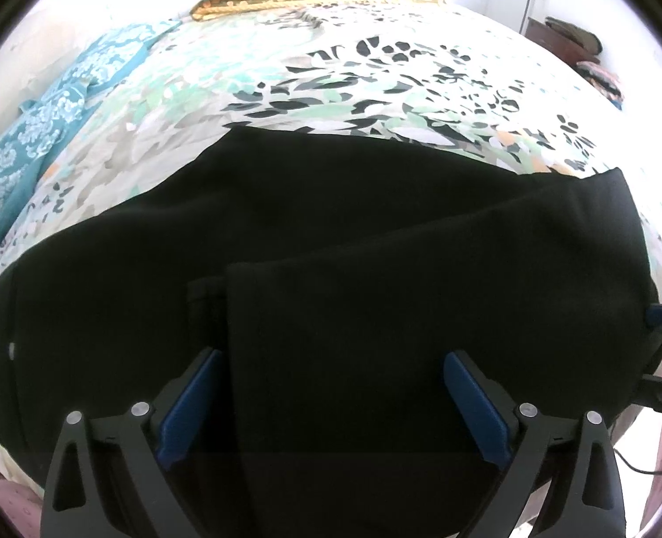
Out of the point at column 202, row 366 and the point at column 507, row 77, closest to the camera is the point at column 202, row 366.
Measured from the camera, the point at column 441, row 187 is 14.0cm away.
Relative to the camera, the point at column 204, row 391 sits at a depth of 8.3cm.
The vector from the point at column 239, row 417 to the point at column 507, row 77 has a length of 54.2cm.
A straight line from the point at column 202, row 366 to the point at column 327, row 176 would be 11.2cm long.
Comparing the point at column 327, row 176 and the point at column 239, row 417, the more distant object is the point at column 327, row 176.
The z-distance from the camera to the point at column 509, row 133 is 20.9cm.
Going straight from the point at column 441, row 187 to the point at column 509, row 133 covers 16.7cm.
